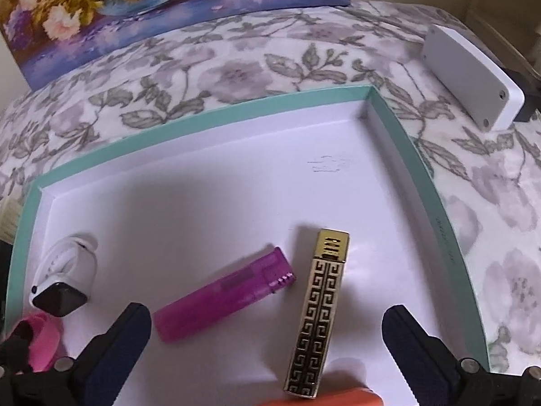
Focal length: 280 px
Measured side to side, is the translucent purple plastic lighter located at (x=199, y=310) larger than 30 millimetres? (yes/no) -> no
What depth does the camera see the patterned gold lighter located at (x=330, y=251) at, in mm? -> 128
